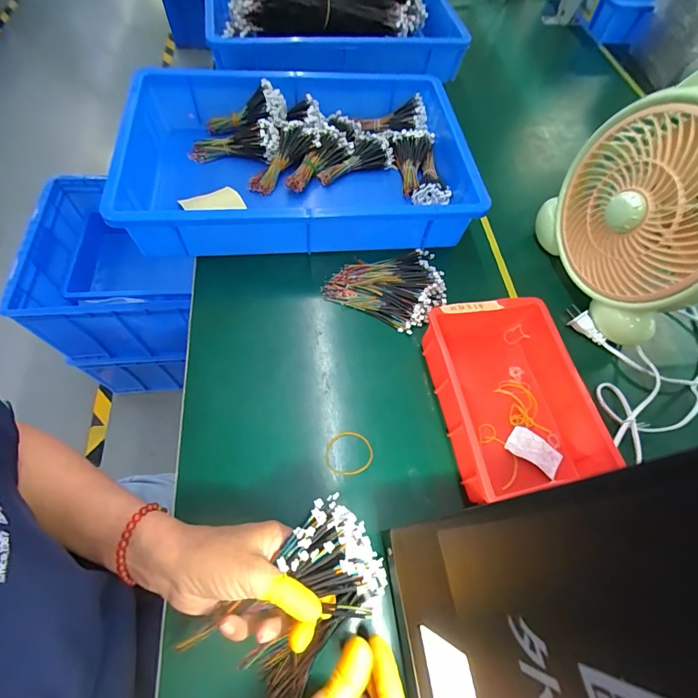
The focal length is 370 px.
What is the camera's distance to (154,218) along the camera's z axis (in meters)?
0.389

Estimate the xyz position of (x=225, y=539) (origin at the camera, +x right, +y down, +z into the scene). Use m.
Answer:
(-0.088, 0.136, 0.267)

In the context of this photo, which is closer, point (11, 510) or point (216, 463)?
point (11, 510)

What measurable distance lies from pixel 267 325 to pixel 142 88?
1.282 ft

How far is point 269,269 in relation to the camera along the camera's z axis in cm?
48.8

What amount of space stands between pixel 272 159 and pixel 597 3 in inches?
36.65

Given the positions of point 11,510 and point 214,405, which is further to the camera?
point 214,405

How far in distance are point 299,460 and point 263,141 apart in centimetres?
46.0

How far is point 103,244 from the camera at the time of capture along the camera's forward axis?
1.025 metres

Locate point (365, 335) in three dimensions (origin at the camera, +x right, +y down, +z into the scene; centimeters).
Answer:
(2.0, -1.6, 44.7)

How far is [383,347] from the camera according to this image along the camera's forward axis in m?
0.441

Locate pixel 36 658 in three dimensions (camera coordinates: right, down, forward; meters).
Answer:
(-0.172, 0.171, 0.206)

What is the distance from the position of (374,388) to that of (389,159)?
38.3cm

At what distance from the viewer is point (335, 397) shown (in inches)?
15.88

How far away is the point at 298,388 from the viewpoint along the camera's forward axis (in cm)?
40.5

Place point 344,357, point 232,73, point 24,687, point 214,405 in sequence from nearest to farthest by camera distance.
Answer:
point 24,687 < point 214,405 < point 344,357 < point 232,73

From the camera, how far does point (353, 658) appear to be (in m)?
0.240

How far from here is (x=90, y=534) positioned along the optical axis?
0.281m

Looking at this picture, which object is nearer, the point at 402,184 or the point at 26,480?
the point at 26,480

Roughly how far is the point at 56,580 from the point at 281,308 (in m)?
0.313

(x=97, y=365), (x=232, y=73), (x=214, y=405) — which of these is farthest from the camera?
(x=97, y=365)

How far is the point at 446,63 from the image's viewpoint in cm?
68.6

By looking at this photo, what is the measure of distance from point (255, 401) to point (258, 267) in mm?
188
